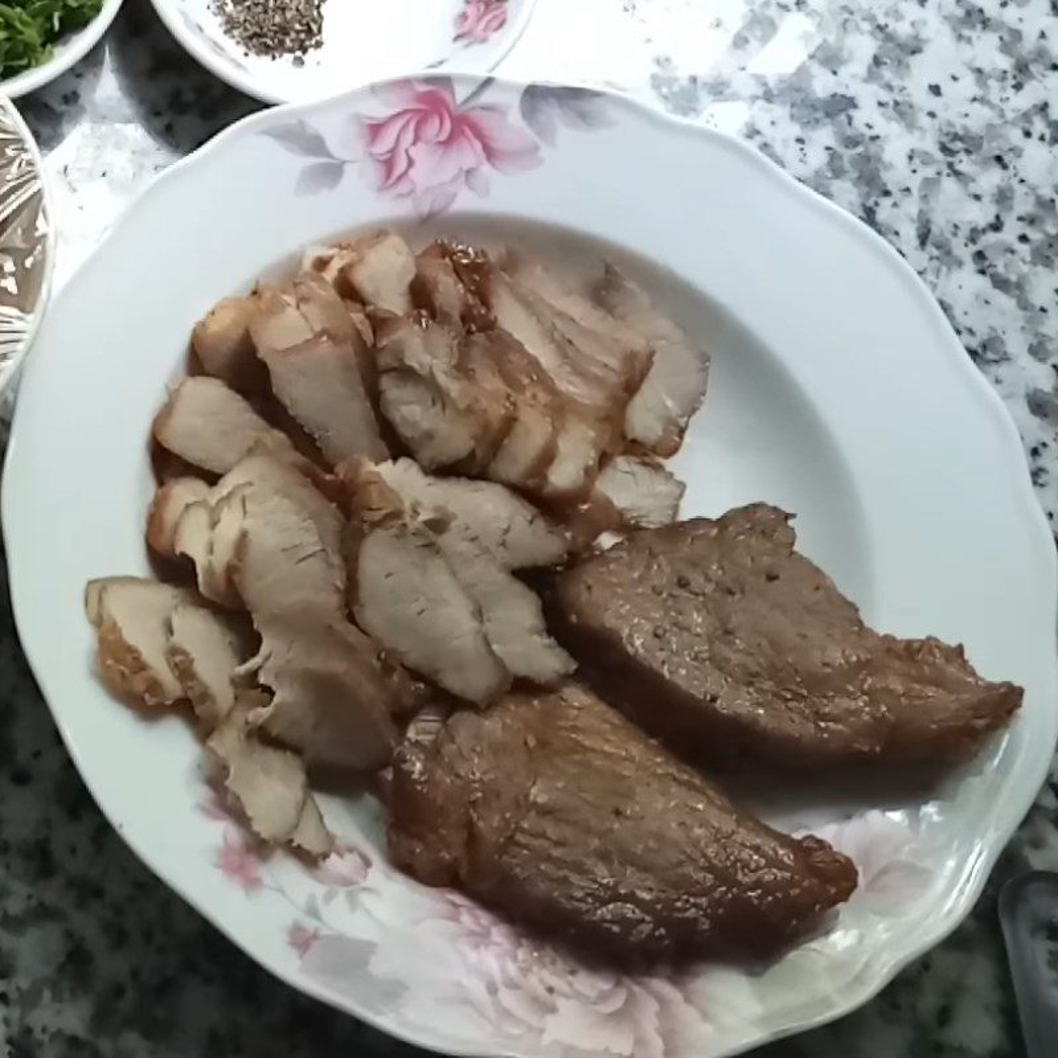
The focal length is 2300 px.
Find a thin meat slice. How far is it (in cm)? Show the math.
Position in the image: (766, 655)
Edge pixels: (560, 583), (996, 730)
Size in the image = √((996 − 560)² + (730 − 583)²) = 460 px
Actual size ≈ 10.5 cm
Depth = focal length × actual size ÷ size in the image = 2300 × 10.5 ÷ 460 = 52.5 cm
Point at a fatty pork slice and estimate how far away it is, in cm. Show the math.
Position in the image: (599, 835)
Edge pixels: (397, 767), (833, 906)
Size in the image = √((833 − 397)² + (906 − 767)²) = 458 px
Actual size ≈ 9.9 cm
Depth = focal length × actual size ÷ size in the image = 2300 × 9.9 ÷ 458 = 49.7 cm
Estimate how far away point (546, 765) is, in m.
0.505
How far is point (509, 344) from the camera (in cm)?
54.6
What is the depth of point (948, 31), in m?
0.649
